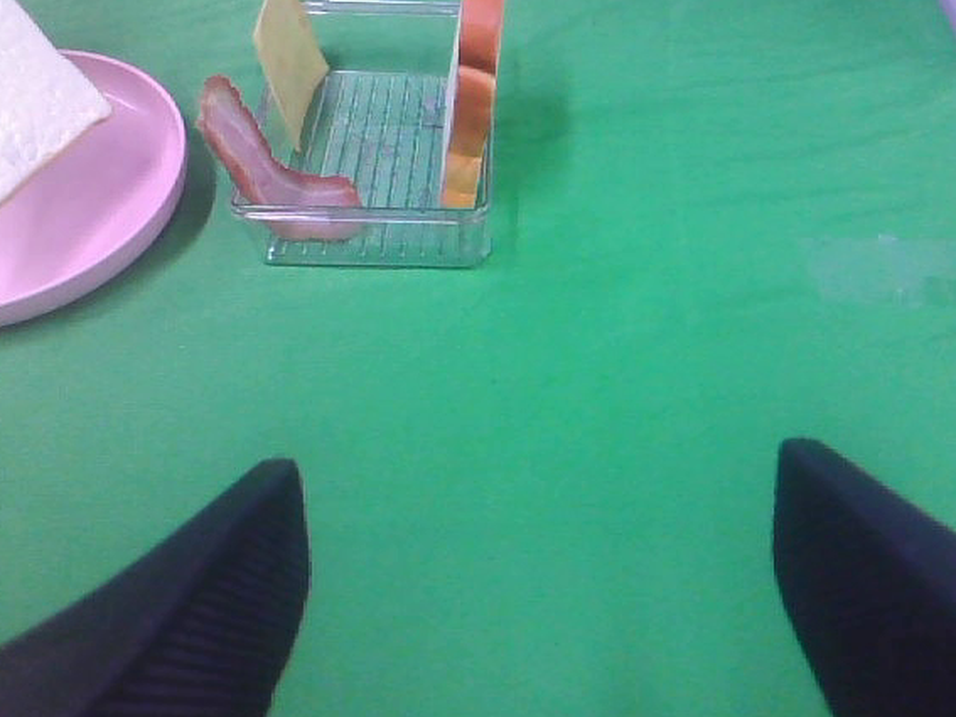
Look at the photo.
Operator: Of the white bread slice at (42, 100) or the bacon strip at (263, 179), which one would someone be wrong to call the one on the left in this photo?
Robot: the bacon strip
Operator: With x increasing to the right across the image, is the x-coordinate of the white bread slice at (42, 100) greater than that of the bacon strip at (263, 179)?
Robot: no
